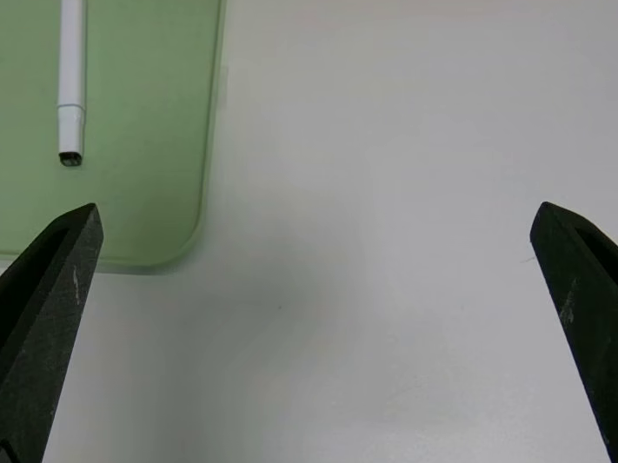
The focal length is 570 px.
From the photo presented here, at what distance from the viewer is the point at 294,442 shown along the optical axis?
1.027 feet

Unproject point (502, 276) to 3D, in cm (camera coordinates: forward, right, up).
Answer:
(33.6, 11.2, -2.7)

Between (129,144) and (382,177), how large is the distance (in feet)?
0.539

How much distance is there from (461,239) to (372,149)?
7.7 centimetres

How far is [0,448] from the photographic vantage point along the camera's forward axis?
0.236 ft

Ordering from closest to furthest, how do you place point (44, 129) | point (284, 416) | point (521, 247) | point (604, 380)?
1. point (604, 380)
2. point (284, 416)
3. point (521, 247)
4. point (44, 129)

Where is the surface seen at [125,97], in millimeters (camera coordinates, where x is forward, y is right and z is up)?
(370, -123, 89)

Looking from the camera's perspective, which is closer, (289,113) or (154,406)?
(154,406)

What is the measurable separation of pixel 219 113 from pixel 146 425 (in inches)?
7.82

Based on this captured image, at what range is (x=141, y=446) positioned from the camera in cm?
31.3

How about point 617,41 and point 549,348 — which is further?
point 617,41

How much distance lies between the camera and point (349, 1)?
387 mm

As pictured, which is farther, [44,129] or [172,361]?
[44,129]

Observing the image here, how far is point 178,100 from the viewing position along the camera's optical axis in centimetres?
36.9

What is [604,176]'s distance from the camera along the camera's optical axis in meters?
0.351

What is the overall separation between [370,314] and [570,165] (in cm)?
15.2

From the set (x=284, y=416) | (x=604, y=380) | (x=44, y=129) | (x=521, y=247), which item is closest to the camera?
(x=604, y=380)

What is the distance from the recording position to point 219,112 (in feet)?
1.204

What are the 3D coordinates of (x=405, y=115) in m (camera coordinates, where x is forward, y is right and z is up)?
(0.364, 0.060, 0.073)

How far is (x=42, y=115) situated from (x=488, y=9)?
1.000 feet

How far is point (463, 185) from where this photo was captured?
35.1cm

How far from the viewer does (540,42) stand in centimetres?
37.7

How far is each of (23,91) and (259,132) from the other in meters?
0.167
